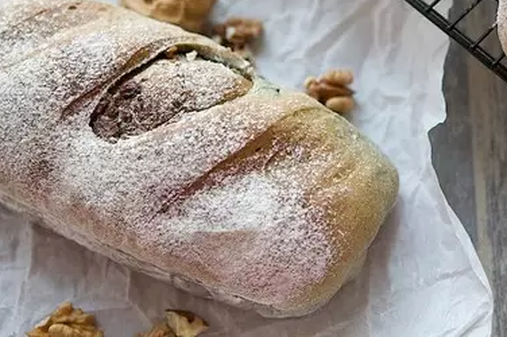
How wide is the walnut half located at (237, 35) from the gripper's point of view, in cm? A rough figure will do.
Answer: ~2 centimetres
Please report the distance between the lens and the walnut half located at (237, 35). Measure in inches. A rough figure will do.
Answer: ~23 inches
